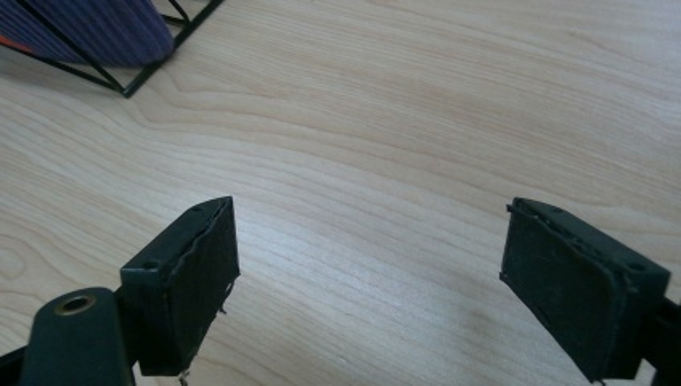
**Question:** Are the camera and the spot located at 103,32 less than 0.3 m apart? (Y/N)
**Answer:** Y

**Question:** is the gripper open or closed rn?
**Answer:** It's open, with a wide gap between the two fingers.

**Question:** Which is farther away in this picture, the surface at 641,200 or the surface at 154,354?
**Answer:** the surface at 641,200

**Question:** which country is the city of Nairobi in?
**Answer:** Kenya

**Question:** What's the camera depth reading for the surface at 346,254 (metres)?
**Answer:** 0.143 m

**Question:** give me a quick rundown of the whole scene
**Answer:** A light wood-grain surface fills most of the view, with two dark gripper fingers coming in from the lower left and right. In the top-left corner there's part of a black wire frame with a ribbed purple item in it, plus a bit of orange at the edge. The area between the fingers is empty.

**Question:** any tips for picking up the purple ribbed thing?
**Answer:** Grip gently, avoid snagging the wire frame.

**Question:** what depth is the surface at 249,143 at
Answer in metres.
**Answer:** 0.177 m

